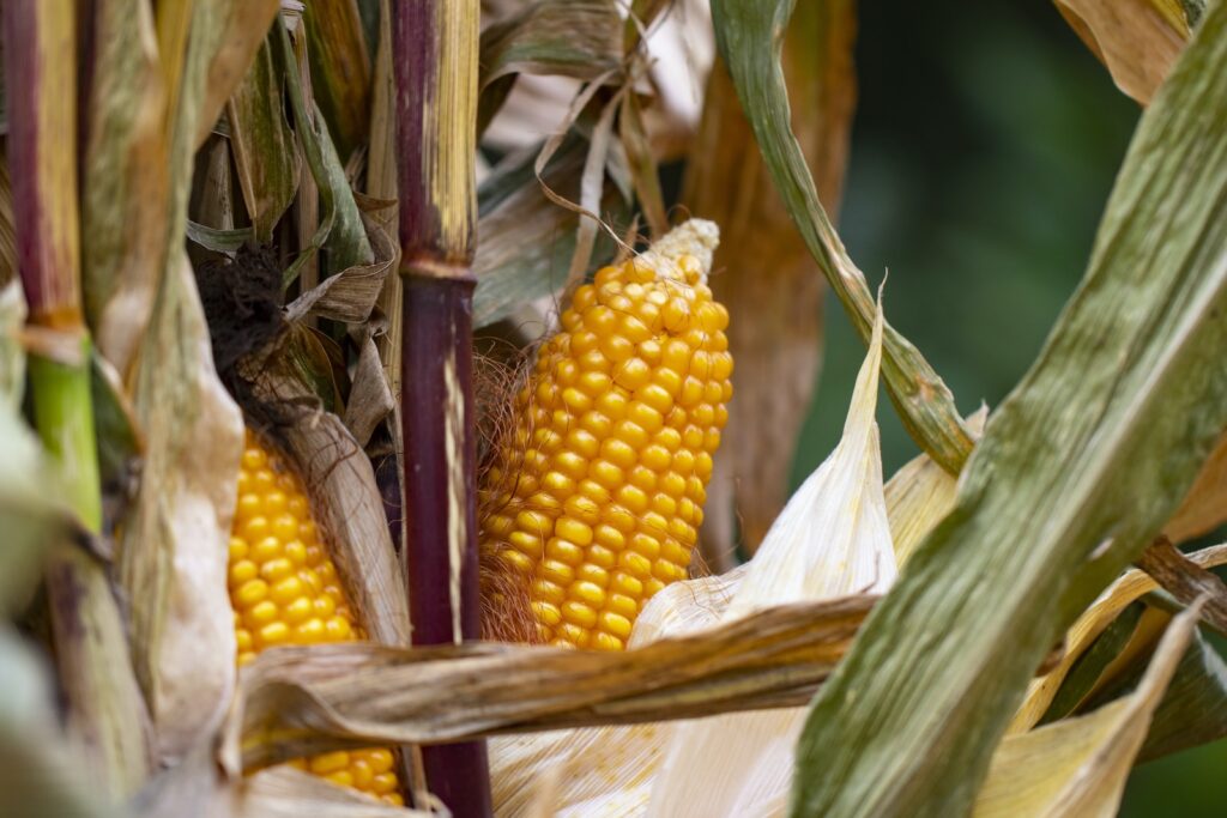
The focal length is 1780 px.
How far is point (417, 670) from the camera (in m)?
0.48
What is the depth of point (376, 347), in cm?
61.1
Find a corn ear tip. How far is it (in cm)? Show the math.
Location: (685, 244)
Endpoints: (640, 258), (719, 235)
Span in pixels = √((719 − 640)² + (258 − 235)²) = 82 px
Real span ≈ 3.0 cm
Distance from the camera = focal length × real span ÷ span in pixels = 1780 × 3.0 ÷ 82 = 65.1 cm
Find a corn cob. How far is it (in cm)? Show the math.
Location: (614, 444)
Endpoints: (555, 643), (680, 226)
Span in pixels = √((680 − 555)² + (643 − 226)²) = 435 px
Real span ≈ 14.6 cm
Distance from the camera = focal length × real span ÷ span in pixels = 1780 × 14.6 ÷ 435 = 59.7 cm
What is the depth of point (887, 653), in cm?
48.2
